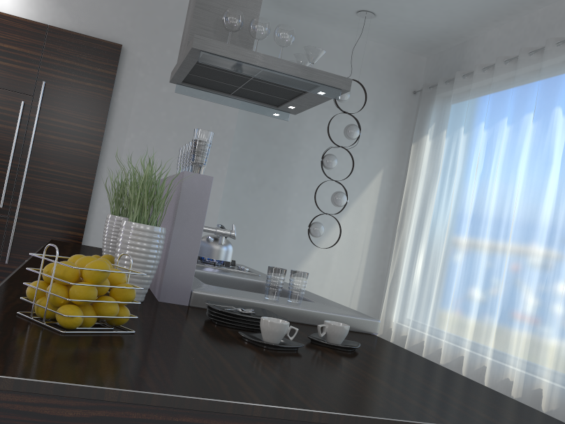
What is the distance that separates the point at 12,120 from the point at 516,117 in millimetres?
4141

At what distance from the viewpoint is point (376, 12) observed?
6.10m

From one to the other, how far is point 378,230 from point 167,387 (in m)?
6.09

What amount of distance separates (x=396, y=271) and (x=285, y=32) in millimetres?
3786

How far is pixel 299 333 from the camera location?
1950mm

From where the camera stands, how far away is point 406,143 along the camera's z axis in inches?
279

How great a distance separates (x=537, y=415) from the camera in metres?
1.40

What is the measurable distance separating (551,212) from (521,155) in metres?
0.74

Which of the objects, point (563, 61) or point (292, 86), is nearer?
point (292, 86)

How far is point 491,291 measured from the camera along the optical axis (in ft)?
16.7

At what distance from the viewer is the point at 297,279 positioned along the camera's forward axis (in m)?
2.33

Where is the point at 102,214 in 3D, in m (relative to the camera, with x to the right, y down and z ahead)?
(-1.54, 0.02, 5.27)

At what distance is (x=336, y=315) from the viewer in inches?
88.6

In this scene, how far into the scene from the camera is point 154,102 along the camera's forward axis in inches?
212

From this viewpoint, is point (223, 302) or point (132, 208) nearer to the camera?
point (132, 208)

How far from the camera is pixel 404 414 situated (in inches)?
45.8

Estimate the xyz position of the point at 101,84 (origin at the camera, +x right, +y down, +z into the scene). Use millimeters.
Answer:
(-1517, -1071, 5198)

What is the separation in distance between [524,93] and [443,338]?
226 cm

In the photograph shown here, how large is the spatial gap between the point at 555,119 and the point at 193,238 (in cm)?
373

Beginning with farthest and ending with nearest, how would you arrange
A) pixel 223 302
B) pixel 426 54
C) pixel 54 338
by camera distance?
pixel 426 54 → pixel 223 302 → pixel 54 338

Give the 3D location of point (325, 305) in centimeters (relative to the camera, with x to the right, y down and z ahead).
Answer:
(17, 37, 247)

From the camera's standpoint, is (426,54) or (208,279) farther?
(426,54)

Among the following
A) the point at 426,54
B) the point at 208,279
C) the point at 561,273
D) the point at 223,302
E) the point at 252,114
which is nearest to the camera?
the point at 223,302
